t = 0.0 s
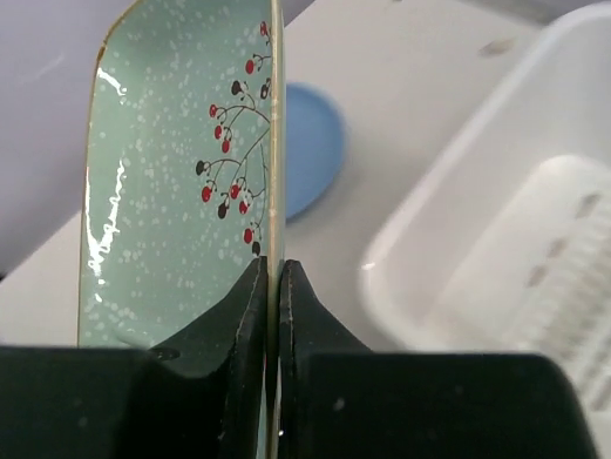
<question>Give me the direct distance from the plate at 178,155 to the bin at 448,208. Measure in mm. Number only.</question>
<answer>220</answer>
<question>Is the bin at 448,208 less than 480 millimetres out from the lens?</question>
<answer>Yes.</answer>
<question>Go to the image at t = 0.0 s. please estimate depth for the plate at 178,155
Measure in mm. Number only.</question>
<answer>197</answer>
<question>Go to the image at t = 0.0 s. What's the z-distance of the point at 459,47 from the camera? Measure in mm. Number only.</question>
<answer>557</answer>
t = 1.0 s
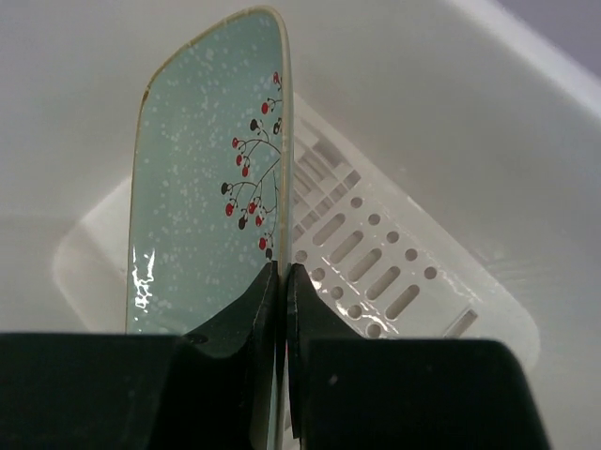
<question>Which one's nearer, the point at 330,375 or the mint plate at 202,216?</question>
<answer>point at 330,375</answer>
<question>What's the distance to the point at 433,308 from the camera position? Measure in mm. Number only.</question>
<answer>265</answer>
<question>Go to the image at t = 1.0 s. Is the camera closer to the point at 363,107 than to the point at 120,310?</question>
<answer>Yes.</answer>
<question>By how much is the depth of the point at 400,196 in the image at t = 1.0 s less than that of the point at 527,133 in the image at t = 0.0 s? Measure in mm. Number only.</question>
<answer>100</answer>
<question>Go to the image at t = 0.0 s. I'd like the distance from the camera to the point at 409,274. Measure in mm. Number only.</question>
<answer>357</answer>
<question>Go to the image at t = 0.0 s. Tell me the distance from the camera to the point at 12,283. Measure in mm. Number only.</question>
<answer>576</answer>
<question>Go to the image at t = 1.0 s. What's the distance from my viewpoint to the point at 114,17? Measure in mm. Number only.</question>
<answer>191</answer>
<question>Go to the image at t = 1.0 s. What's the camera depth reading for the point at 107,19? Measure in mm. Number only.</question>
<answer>190</answer>
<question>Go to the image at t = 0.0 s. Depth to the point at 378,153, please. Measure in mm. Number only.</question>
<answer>518</answer>
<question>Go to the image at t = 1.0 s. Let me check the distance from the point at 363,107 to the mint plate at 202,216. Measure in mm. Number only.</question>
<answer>121</answer>
